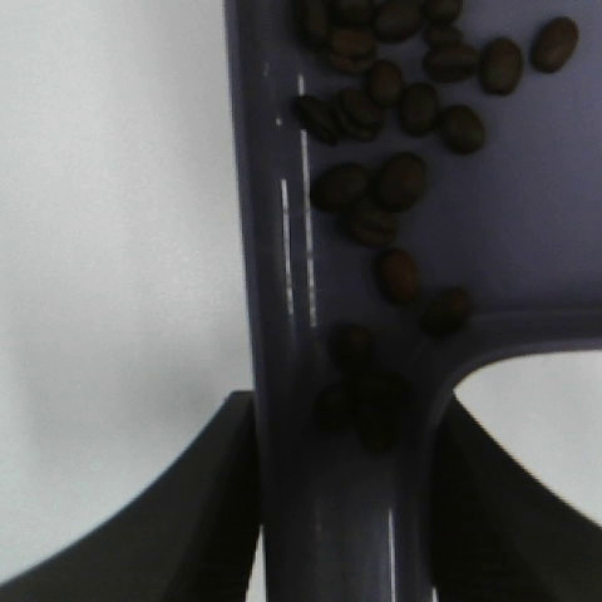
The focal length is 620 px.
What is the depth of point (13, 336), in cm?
16.1
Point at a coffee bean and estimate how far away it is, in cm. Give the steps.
Position in the image: (448, 63)
Edge pixels: (423, 63), (477, 63)
Apparent size = 477 − 423 = 54 px
Actual size ≈ 1.3 cm
Depth = focal length × actual size ÷ apparent size = 620 × 1.3 ÷ 54 = 14.9 cm
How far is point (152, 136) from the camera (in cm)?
16.2
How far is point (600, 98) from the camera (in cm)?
15.0
